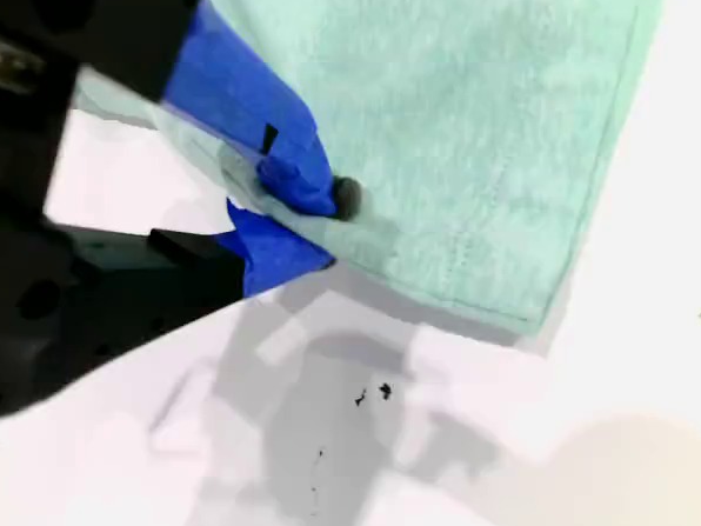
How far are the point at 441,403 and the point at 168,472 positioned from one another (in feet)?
0.349

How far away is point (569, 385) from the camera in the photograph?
0.425 ft

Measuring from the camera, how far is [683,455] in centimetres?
11.7

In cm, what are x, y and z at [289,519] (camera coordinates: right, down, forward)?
(-2.0, 8.5, 15.1)

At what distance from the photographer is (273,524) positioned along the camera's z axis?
152mm

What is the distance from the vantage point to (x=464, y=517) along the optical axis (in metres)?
0.133

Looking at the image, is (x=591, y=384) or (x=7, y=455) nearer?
(x=591, y=384)

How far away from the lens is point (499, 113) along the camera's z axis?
13.0 cm

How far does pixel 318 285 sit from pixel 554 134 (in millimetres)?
88

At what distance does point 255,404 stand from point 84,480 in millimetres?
82

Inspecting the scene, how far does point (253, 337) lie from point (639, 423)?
0.407 ft

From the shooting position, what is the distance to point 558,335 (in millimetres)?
133

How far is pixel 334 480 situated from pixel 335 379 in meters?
0.032

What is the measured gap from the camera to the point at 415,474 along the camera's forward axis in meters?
0.140

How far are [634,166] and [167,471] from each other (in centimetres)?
18.8

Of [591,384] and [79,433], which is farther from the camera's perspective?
[79,433]

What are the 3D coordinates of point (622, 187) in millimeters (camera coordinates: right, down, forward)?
(80, -22, 135)

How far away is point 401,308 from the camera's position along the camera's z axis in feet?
0.496

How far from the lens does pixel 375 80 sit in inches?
5.87

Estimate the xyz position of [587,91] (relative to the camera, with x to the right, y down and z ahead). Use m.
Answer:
(0.063, -0.046, 0.123)
